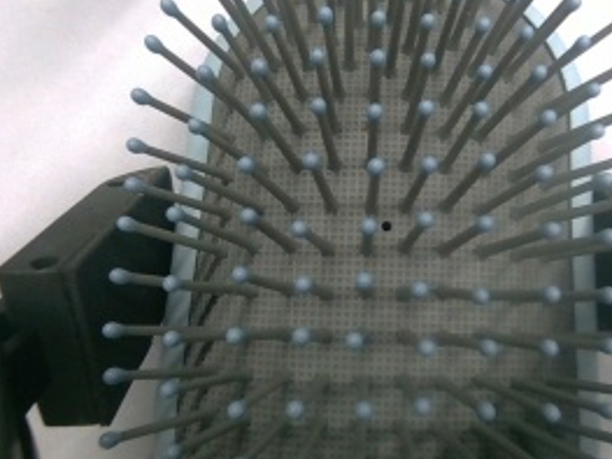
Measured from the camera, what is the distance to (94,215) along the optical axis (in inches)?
2.78

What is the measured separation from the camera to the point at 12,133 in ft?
0.358

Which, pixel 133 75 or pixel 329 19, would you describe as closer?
pixel 329 19

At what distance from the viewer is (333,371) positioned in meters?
0.077

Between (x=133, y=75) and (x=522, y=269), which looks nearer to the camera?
(x=522, y=269)

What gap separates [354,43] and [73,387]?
66mm

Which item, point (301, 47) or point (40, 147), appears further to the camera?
point (40, 147)

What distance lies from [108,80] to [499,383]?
0.097m

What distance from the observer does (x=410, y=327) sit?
77mm

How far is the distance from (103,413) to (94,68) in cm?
7.6

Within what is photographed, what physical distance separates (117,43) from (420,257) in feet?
0.267

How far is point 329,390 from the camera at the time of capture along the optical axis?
0.077m

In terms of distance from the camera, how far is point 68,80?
0.112 meters

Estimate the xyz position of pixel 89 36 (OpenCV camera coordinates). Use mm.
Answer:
(-47, -42, 114)

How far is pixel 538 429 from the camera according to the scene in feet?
0.218

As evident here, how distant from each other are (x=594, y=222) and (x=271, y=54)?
2.32 inches

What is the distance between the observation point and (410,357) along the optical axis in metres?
0.076

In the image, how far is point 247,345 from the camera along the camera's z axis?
7.9cm

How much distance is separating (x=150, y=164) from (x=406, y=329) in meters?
0.063

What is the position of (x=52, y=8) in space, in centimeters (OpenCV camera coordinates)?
(-5.5, -4.8, 11.6)

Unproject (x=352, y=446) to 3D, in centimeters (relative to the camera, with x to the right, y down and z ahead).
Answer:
(0.7, 3.2, 7.5)
